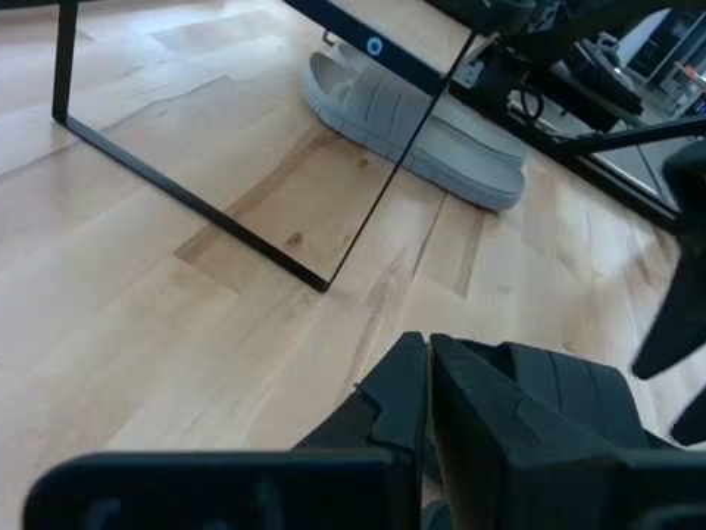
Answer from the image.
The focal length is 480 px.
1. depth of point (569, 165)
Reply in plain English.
The estimated depth of point (569, 165) from the camera is 0.730 m.
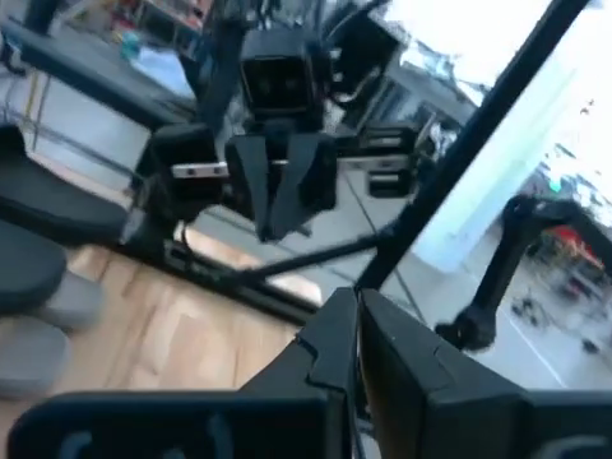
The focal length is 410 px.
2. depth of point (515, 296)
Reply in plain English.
The estimated depth of point (515, 296) from the camera is 3.794 m.
